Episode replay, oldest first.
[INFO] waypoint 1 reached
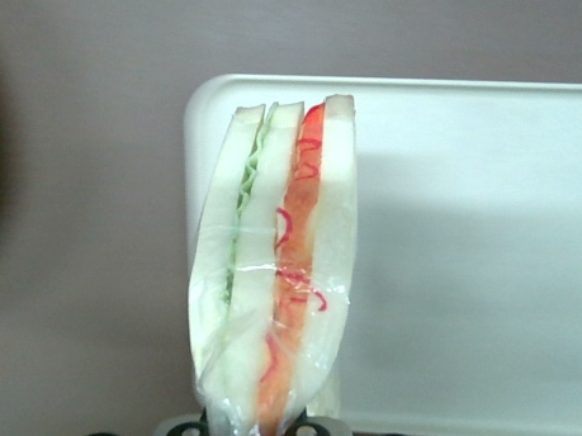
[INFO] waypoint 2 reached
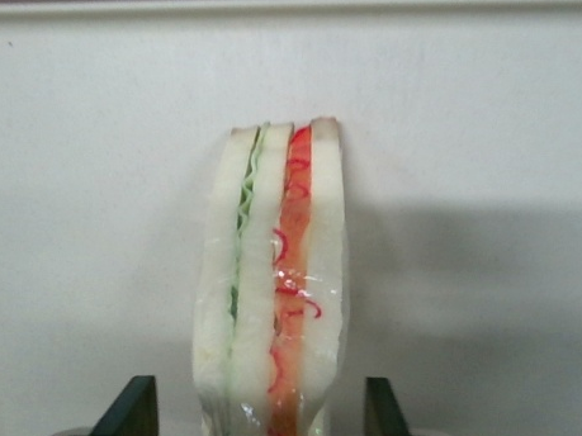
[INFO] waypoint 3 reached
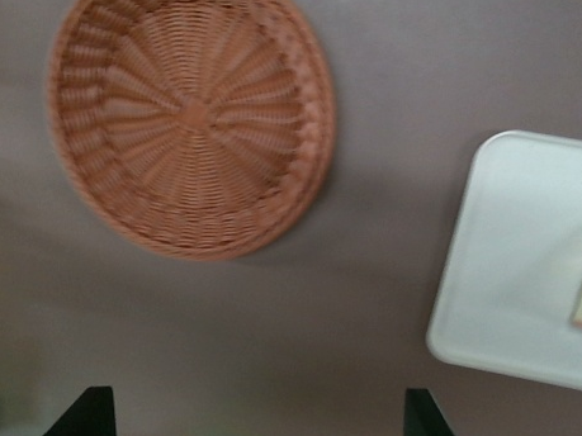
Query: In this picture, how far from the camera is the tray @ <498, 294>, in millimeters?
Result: About 531 mm.
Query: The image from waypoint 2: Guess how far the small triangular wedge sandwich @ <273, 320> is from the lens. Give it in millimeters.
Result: Close to 144 mm.
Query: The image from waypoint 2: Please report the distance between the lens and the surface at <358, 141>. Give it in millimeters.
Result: Maybe 211 mm.
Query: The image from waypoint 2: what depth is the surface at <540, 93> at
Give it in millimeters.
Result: Around 199 mm.
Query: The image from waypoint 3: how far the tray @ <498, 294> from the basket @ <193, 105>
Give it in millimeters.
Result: About 386 mm.
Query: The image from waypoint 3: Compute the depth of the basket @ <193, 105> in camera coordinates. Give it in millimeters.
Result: I'd say 518 mm.
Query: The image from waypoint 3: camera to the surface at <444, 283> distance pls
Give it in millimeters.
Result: Somewhere near 537 mm.
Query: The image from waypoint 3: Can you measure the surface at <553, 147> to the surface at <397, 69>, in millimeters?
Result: It comes to 172 mm.
